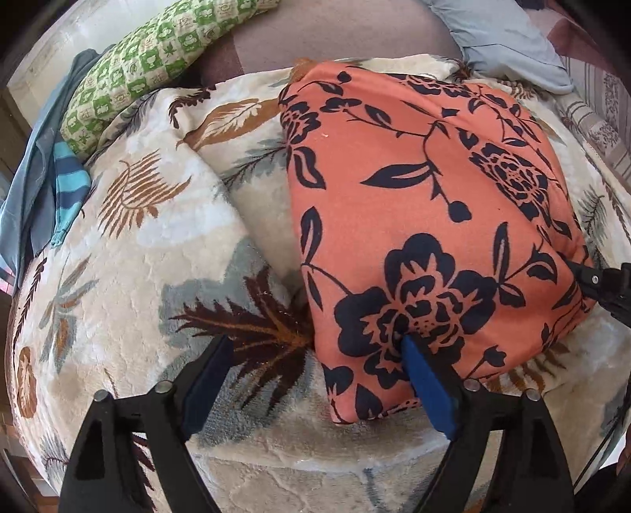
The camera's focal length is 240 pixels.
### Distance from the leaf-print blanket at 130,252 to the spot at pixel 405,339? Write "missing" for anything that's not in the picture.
9.2 in

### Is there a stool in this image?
Nope

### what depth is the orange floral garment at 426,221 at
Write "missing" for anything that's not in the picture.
3.8 in

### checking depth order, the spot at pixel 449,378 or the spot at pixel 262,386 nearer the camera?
The spot at pixel 449,378

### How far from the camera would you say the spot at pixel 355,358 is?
3.8 in

